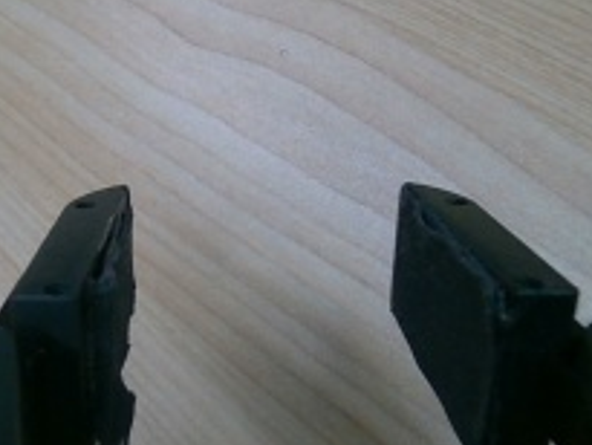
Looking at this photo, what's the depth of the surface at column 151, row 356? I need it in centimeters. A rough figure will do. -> 13 cm
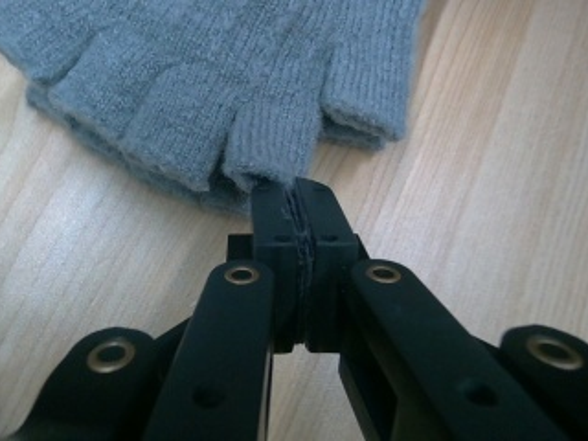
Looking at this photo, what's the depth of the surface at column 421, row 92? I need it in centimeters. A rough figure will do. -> 15 cm
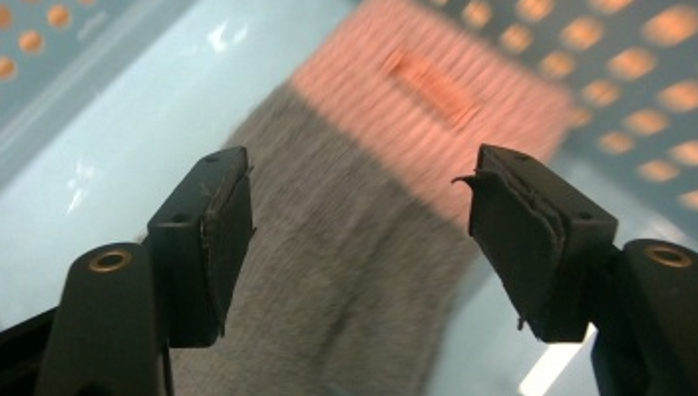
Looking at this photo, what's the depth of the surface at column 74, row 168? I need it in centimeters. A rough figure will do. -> 18 cm
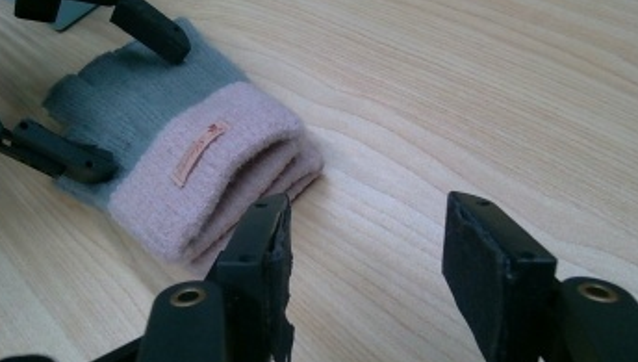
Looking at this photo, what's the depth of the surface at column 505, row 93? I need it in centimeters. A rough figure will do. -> 21 cm
